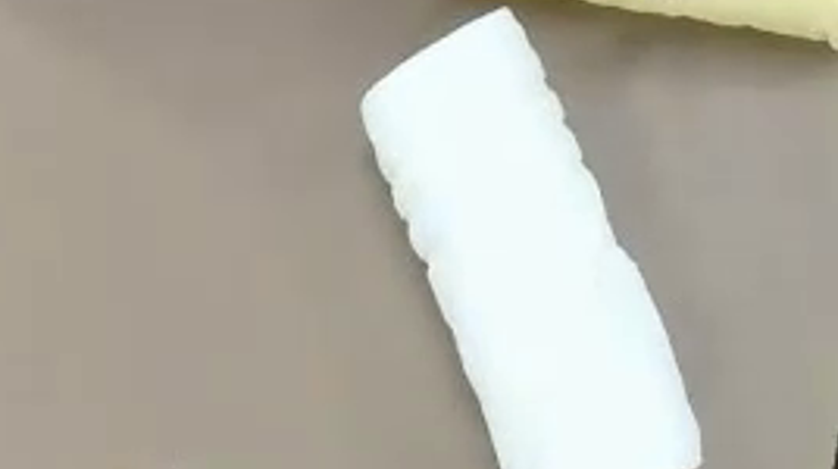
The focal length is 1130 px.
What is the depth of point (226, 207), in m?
0.557
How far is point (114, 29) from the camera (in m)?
0.581
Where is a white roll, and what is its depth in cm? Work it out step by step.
Location: (548, 311)
Edge pixels: (441, 312), (618, 241)
Size in the image = sqrt((618 - 441)^2 + (312 - 241)^2) = 191 px
True size ≈ 8.1 cm
Depth = focal length * true size / size in the image = 1130 * 8.1 / 191 = 47.9 cm
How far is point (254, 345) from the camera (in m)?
0.542
